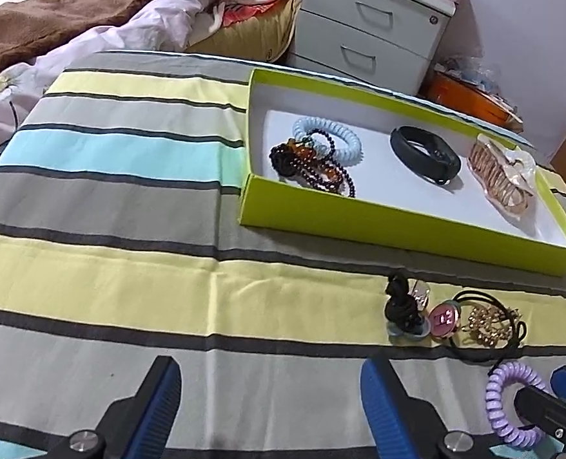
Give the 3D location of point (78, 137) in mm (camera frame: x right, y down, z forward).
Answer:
(-140, -66, 244)

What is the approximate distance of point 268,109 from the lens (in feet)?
1.046

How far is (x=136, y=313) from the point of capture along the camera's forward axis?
166 mm

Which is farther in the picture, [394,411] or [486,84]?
[486,84]

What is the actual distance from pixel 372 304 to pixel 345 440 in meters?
0.078

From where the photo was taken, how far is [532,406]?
6.46 inches

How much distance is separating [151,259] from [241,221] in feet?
0.180

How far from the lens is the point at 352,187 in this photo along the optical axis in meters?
0.263

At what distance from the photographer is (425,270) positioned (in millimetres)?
234

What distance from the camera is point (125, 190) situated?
8.59 inches

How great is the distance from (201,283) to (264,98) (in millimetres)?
188

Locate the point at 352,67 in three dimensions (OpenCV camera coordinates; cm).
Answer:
(19.5, -45.7, 103.8)

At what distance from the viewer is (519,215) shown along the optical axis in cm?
29.6

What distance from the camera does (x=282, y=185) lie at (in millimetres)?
199

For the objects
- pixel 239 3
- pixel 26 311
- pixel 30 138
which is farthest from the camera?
pixel 239 3

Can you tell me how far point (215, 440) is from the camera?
0.136 m

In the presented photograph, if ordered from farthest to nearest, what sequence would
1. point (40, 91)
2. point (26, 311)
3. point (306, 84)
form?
point (40, 91)
point (306, 84)
point (26, 311)

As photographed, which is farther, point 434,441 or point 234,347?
point 234,347

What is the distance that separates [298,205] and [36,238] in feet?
0.462

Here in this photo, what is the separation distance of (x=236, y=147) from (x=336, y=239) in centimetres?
9.9

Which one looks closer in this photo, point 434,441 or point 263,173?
point 434,441

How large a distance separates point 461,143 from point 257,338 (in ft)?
0.958

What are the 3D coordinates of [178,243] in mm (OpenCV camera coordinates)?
(-54, 7, 200)
